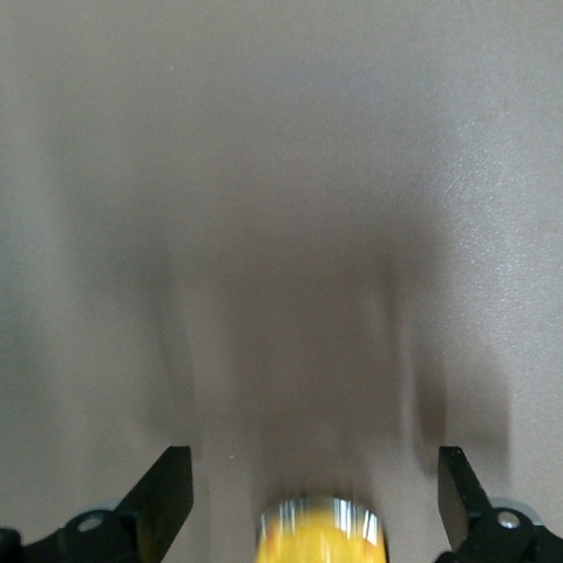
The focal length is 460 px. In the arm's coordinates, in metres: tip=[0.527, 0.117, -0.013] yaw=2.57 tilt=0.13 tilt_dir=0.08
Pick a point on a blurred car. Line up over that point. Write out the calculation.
Blurred car: at (319, 531)
Spot straight below the gripper: (315, 458)
Gap right in the image ≈ 0.003 m
Gap up in the image ≈ -0.016 m
Image right, in the arm's axes = (cos(yaw), sin(yaw)) = (cos(2.57), sin(2.57)) = (-0.841, 0.541)
Image up, in the arm's axes = (-sin(yaw), cos(yaw)) = (-0.541, -0.841)
Move = gap right * image right + gap up * image up = 0.003 * (-0.841, 0.541) + (-0.016) * (-0.541, -0.841) = (0.006, 0.015) m
New position = tip + move = (0.527, 0.117) + (0.006, 0.015) = (0.533, 0.132) m
Length of the move = sqrt(0.006^2 + 0.015^2) = 0.016 m
Lined up already (within 0.02 m)? 0.016 < 0.02, so yes
